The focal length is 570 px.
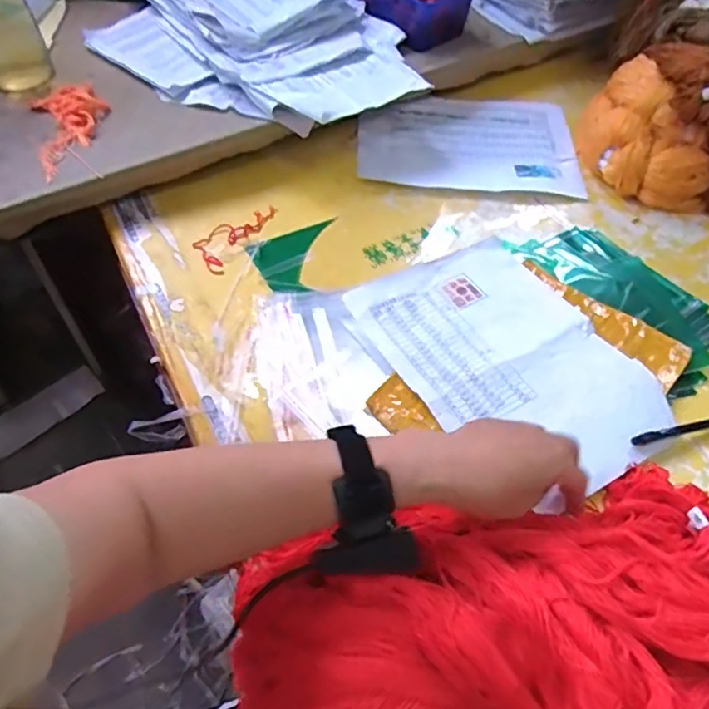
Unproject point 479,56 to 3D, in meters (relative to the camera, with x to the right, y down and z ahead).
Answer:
(0.178, -0.425, 0.873)

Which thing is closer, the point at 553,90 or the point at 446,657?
the point at 446,657

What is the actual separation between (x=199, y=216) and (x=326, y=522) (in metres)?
0.444

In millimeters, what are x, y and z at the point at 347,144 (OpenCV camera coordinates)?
(-11, -273, 777)

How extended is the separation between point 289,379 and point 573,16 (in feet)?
2.339

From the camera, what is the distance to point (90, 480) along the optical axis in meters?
0.314

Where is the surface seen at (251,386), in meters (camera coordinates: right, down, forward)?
(-0.098, 0.032, 0.531)

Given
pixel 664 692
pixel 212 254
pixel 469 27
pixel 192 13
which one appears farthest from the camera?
pixel 469 27

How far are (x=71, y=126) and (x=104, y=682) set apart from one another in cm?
88.1

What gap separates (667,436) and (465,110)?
55.0 centimetres

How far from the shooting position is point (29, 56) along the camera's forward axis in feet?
2.448

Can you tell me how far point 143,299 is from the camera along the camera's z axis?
58.8cm

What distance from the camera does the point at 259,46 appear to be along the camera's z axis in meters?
0.762

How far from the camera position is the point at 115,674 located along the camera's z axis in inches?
37.15

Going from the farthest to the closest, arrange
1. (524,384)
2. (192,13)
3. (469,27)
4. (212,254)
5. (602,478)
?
(469,27)
(192,13)
(212,254)
(524,384)
(602,478)

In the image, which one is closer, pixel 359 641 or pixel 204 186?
pixel 359 641

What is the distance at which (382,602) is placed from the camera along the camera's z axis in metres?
0.367

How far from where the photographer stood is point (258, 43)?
765 millimetres

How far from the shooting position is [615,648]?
0.339m

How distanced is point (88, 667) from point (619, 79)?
1212mm

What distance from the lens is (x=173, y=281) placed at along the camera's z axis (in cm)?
61.1

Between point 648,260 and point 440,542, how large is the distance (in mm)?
466

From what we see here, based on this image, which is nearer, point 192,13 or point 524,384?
point 524,384
